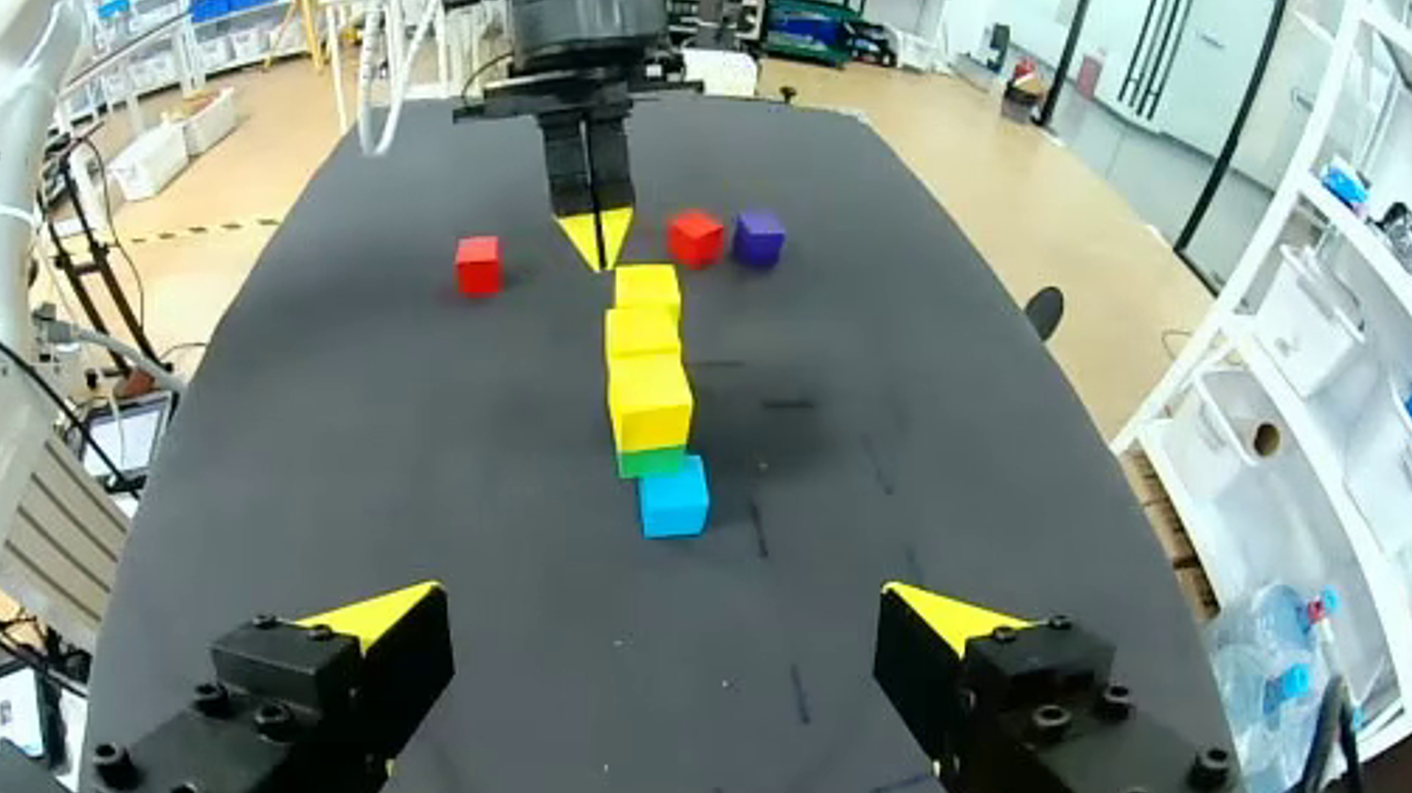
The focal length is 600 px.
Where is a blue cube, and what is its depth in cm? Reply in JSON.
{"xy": [676, 501], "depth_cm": 28.0}
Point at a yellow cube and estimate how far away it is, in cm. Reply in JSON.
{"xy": [651, 392], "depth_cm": 24.5}
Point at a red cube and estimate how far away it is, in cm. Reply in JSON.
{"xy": [696, 234], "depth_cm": 44.0}
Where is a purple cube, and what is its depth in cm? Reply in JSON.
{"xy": [758, 229], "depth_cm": 45.2}
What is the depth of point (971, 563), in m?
0.30
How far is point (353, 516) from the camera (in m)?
0.28
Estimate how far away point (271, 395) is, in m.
0.32
